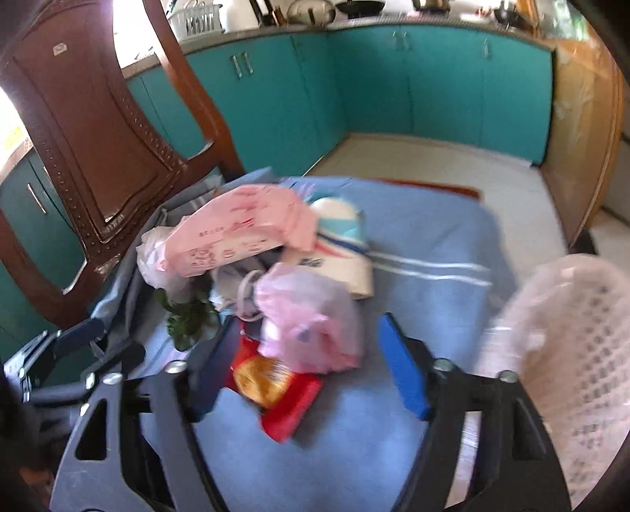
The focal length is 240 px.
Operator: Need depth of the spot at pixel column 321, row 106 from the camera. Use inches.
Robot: Approx. 43.6 inches
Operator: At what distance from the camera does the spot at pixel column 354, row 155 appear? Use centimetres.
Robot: Approx. 126.3 centimetres
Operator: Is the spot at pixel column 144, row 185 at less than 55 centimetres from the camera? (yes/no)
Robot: Yes
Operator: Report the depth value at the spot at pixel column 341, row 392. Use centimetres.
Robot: Approx. 14.8 centimetres
